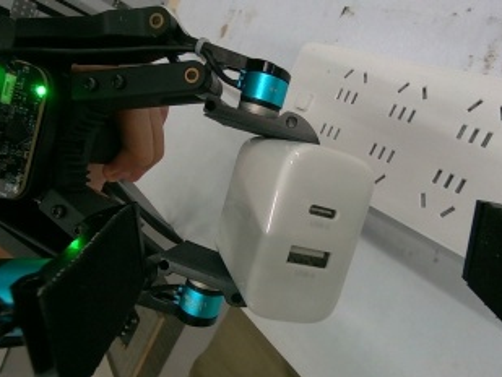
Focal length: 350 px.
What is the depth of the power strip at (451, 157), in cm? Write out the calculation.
Real size ~ 8.9 cm
Opposite edges: (436, 241), (467, 73)
Size in pixels = sqrt((467 - 436)**2 + (241 - 73)**2) = 171 px
Distance = focal length * real size / size in pixels = 350 * 8.9 / 171 = 18.2 cm
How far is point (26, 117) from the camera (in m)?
0.098
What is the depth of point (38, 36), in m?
0.098
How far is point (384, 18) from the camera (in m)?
0.258
